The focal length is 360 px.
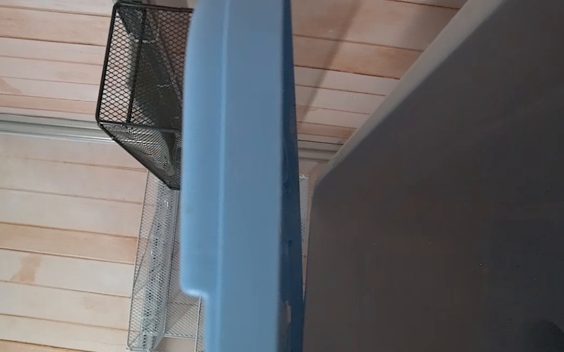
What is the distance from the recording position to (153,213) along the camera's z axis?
62.7 centimetres

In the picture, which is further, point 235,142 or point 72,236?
point 72,236

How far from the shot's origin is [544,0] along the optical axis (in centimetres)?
11.5

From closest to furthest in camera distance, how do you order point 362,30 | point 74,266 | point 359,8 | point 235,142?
point 235,142, point 359,8, point 362,30, point 74,266

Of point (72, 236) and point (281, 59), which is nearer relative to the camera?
point (281, 59)

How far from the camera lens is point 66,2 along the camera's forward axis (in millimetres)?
413

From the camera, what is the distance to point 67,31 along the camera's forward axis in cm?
46.5

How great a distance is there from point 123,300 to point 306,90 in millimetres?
549

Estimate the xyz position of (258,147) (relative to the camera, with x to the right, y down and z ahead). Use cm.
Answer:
(-0.5, -0.5, 6.4)

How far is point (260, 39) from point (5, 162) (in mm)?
912

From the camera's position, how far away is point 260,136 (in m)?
0.06

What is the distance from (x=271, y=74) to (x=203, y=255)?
33 millimetres

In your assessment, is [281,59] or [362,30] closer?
[281,59]

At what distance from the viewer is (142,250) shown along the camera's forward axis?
1.960 ft

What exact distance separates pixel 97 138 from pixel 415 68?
743mm

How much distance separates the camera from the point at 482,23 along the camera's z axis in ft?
0.43

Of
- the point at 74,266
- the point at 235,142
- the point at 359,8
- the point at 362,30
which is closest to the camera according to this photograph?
the point at 235,142

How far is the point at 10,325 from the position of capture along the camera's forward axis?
2.207ft

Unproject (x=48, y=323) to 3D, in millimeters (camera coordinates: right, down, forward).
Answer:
(-507, 300, 684)

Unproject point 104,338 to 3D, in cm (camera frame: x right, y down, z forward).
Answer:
(-38.3, 32.7, 69.2)

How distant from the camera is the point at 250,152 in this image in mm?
64

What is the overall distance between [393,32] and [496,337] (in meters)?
0.31

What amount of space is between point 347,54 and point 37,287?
0.75 m
